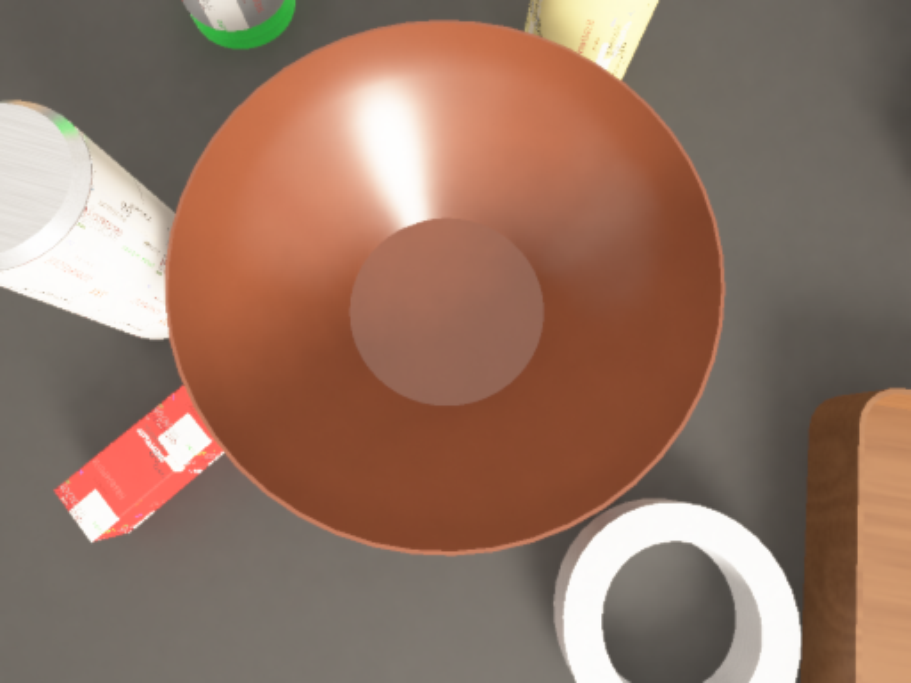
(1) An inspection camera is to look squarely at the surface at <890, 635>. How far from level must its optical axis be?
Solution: 90°.
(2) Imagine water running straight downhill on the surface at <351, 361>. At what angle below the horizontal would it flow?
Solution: 42°.
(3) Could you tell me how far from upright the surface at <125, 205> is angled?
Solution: 0°.
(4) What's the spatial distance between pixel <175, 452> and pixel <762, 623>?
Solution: 29 cm.
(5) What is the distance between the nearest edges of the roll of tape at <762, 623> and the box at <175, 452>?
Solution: 18 cm.
